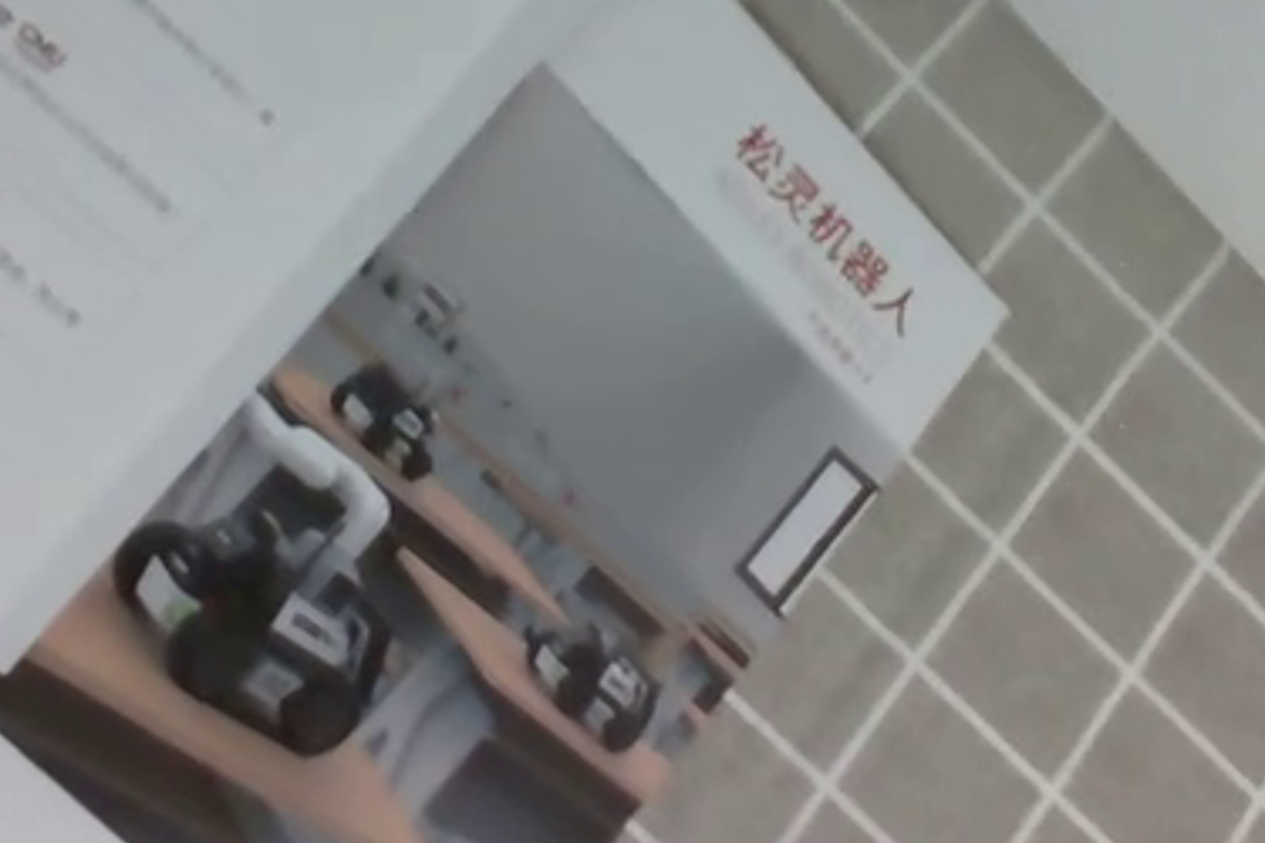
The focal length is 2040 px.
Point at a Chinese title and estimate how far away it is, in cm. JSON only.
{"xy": [824, 227], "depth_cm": 52.2}
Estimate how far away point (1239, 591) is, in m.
0.549
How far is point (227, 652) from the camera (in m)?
0.436
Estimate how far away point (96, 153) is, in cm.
43.5
